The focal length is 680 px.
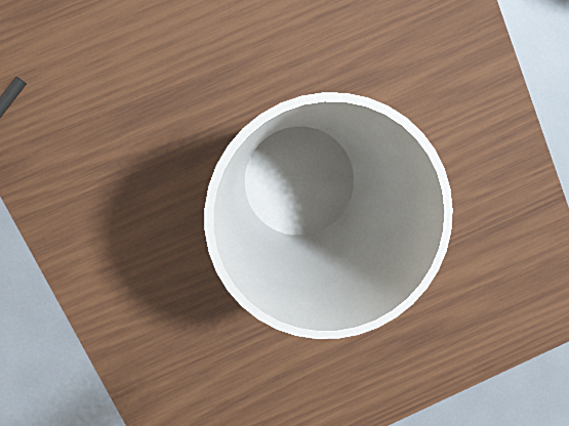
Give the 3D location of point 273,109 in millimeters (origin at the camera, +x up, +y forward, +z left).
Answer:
(35, 229, 4)

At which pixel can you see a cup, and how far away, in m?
(328, 215), 0.346 m

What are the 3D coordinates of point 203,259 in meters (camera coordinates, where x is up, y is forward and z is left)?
(-0.024, 0.349, 0.041)

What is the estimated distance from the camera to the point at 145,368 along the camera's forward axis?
0.36 metres

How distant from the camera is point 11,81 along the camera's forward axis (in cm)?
32.8

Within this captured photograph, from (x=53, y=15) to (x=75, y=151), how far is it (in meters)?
0.06

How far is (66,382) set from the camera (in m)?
0.35

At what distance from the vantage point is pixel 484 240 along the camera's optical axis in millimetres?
360

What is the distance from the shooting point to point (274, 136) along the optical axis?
0.34 m

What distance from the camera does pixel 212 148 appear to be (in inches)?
13.40

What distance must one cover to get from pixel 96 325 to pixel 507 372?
22.3 centimetres

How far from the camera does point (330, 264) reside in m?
0.30

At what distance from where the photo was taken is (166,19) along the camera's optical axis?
0.33 meters

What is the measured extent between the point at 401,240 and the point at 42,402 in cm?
20.8

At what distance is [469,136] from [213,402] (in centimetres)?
19.4
